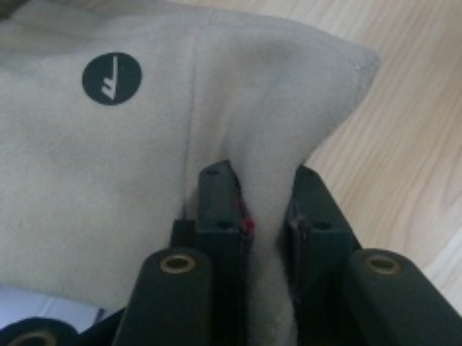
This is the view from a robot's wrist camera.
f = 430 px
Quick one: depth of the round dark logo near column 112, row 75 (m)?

0.117 metres

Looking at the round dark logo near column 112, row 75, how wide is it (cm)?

1.5 centimetres

